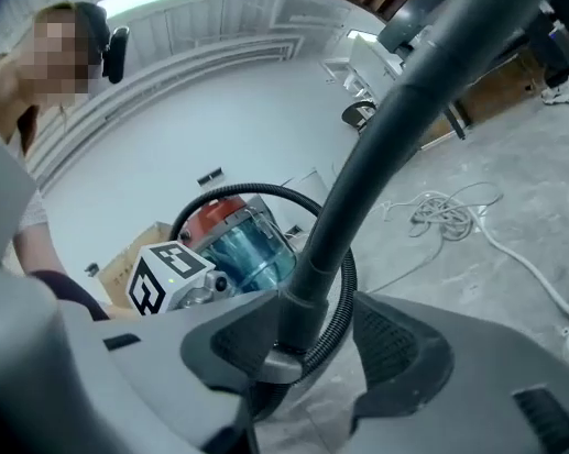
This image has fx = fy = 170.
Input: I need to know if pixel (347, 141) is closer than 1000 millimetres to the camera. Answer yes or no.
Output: No.
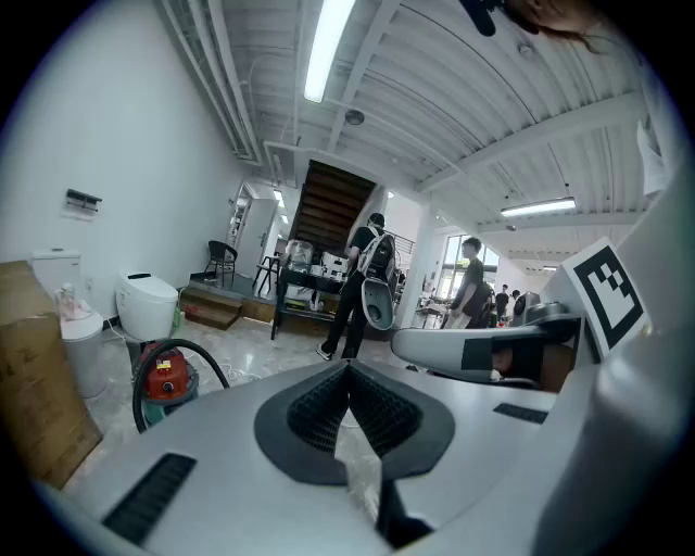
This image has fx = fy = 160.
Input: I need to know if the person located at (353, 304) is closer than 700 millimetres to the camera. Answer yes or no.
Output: No.
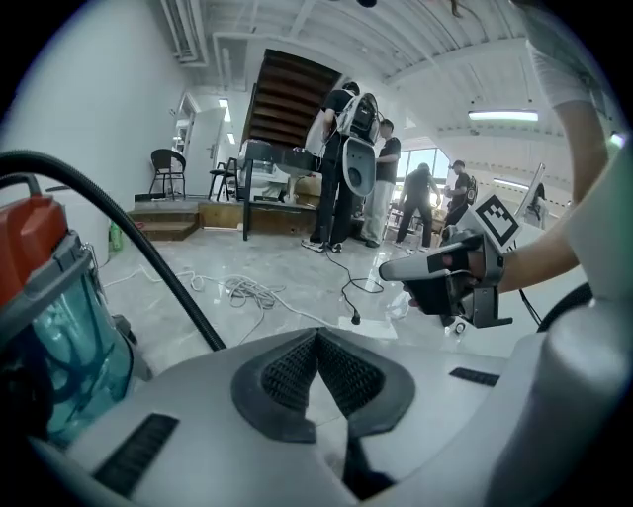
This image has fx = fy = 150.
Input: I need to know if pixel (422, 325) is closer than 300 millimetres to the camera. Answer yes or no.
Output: No.
